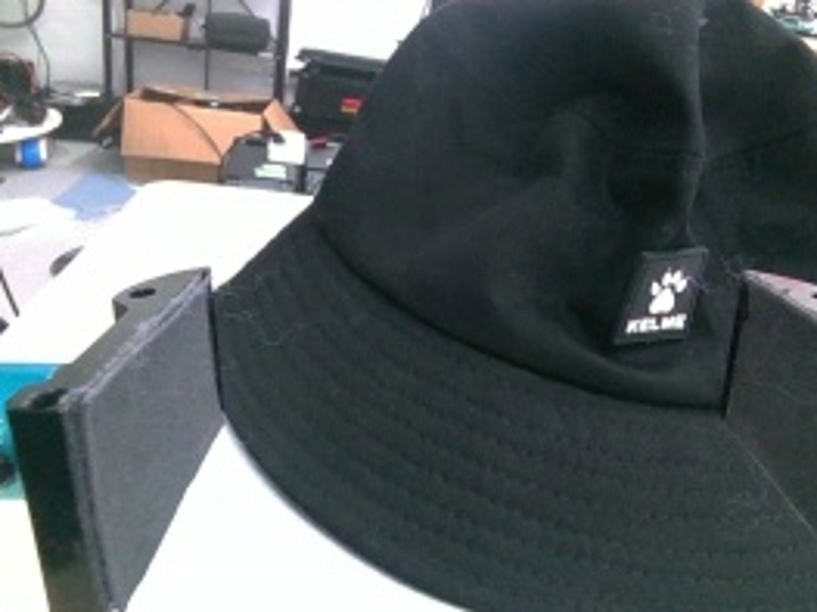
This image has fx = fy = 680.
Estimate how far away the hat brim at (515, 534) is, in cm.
20.0
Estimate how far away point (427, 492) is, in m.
0.195
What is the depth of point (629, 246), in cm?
20.7
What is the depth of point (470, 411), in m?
0.208
